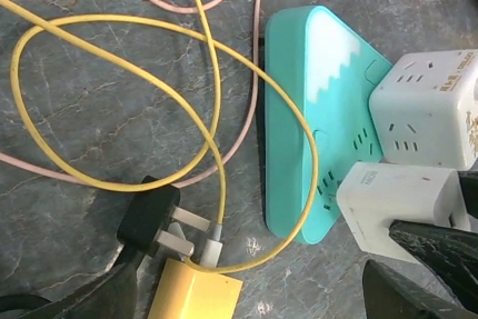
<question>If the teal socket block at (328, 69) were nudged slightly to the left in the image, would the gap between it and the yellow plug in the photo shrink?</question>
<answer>yes</answer>
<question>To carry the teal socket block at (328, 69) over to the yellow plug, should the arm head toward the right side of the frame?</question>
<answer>no</answer>
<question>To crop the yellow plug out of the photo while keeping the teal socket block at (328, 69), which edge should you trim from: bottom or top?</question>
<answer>bottom</answer>
